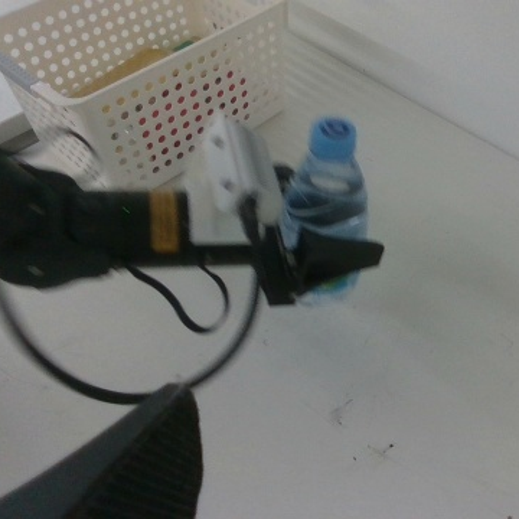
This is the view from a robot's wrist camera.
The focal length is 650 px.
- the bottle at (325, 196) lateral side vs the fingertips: Left
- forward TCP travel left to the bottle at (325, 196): 34 centimeters
